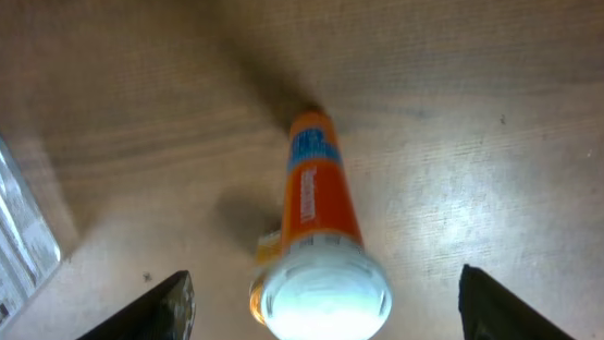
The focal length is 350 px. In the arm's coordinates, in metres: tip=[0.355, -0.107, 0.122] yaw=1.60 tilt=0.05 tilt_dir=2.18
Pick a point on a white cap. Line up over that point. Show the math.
White cap: pixel (336, 322)
Where the gripper would land: (305, 135)
Offset right in the picture ≈ 0.007 m
Offset up in the picture ≈ -0.009 m
Picture right, in the arm's axes = (cos(yaw), sin(yaw)) = (cos(1.60), sin(1.60)) = (-0.029, 1.000)
Picture up, in the arm's axes = (-sin(yaw), cos(yaw)) = (-1.000, -0.029)
Move = offset right · picture right + offset up · picture up = 0.007 · (-0.029, 1.000) + (-0.009) · (-1.000, -0.029) = (0.009, 0.007) m
Target = tip + move = (0.355, -0.107) + (0.009, 0.007) = (0.364, -0.100) m
Distance to move = √(0.009² + 0.007²) = 0.011 m
Lined up to begin with (within 0.02 m)? 0.011 < 0.02, so yes
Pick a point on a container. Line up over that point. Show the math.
Container: pixel (13, 247)
Where the gripper would land: (305, 135)
Offset right in the picture ≈ -0.169 m
Offset up in the picture ≈ -0.055 m
Picture right, in the arm's axes = (cos(yaw), sin(yaw)) = (cos(1.60), sin(1.60)) = (-0.029, 1.000)
Picture up, in the arm's axes = (-sin(yaw), cos(yaw)) = (-1.000, -0.029)
Move = offset right · picture right + offset up · picture up = -0.169 · (-0.029, 1.000) + (-0.055) · (-1.000, -0.029) = (0.060, -0.167) m
Target = tip + move = (0.355, -0.107) + (0.060, -0.167) = (0.415, -0.274) m
Distance to move = √(0.060² + (-0.167)²) = 0.177 m
Lined up to begin with (within 0.02 m)? 0.177 ≥ 0.02, so no
